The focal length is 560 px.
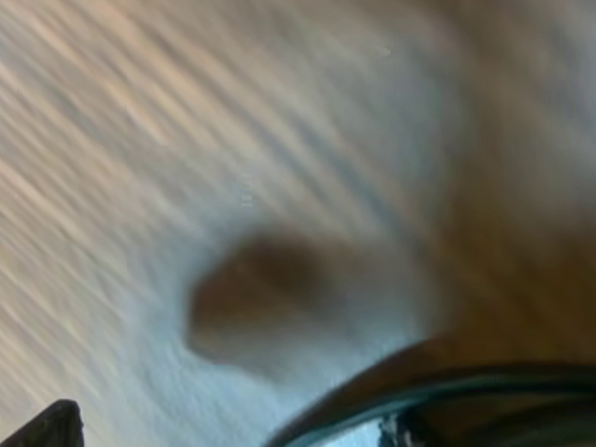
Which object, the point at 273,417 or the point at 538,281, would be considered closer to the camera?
the point at 538,281

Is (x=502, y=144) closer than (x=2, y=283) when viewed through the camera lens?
Yes

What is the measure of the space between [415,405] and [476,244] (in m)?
0.03

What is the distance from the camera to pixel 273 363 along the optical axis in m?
0.10

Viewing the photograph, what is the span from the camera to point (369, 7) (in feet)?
0.27

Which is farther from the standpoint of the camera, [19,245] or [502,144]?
[19,245]

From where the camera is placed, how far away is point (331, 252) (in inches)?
3.68

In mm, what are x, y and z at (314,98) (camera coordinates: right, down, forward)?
(2, -19, 88)

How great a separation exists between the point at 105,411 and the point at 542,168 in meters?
0.10

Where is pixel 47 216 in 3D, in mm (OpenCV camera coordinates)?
(-53, -1, 112)

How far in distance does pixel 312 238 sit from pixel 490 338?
31 mm

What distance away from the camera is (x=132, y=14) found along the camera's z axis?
9.4 centimetres

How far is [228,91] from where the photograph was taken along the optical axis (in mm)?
92

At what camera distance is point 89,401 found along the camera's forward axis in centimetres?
12.2

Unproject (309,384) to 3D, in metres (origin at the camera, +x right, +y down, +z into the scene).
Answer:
(0.002, 0.029, 0.101)

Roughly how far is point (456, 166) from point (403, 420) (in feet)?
0.13

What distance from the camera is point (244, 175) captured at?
0.312ft

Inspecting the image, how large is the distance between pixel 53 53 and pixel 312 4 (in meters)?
0.05

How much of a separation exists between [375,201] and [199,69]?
0.04 metres

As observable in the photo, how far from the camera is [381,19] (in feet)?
0.27

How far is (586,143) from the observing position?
78 mm
